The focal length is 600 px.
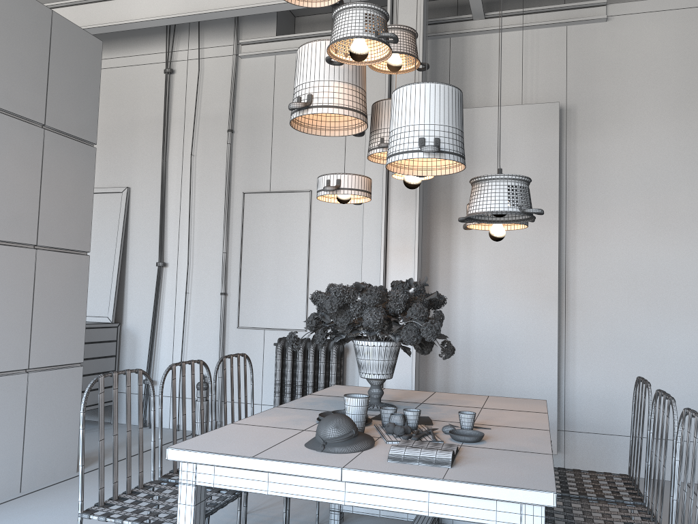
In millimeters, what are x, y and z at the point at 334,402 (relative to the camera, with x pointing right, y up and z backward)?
(-74, -707, -3037)

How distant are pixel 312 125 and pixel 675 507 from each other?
2.45 metres

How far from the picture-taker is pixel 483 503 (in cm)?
175

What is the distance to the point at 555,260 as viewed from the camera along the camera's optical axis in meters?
4.90

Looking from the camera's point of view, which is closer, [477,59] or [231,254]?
[477,59]

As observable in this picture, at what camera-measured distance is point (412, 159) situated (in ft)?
8.22

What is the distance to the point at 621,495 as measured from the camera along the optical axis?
271 centimetres

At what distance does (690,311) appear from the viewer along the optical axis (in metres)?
4.73

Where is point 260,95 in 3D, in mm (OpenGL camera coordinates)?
(-882, 1647, -5997)

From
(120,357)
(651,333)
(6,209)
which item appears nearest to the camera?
(6,209)

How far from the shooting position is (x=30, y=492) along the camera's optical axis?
394 cm

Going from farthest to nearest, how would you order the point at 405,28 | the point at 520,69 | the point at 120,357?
1. the point at 120,357
2. the point at 520,69
3. the point at 405,28

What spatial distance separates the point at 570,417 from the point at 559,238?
1474mm

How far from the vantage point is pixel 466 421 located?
2424 mm

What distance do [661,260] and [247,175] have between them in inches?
148

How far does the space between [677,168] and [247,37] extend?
4140 millimetres

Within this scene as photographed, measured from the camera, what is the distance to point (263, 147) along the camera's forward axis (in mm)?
5942

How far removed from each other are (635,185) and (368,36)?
3270mm

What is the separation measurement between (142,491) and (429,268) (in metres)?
3.19

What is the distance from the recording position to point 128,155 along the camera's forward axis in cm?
640

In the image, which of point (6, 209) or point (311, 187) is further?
point (311, 187)

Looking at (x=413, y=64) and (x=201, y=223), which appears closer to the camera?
(x=413, y=64)

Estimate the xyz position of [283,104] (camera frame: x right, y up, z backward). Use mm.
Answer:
(-644, 1537, -5915)
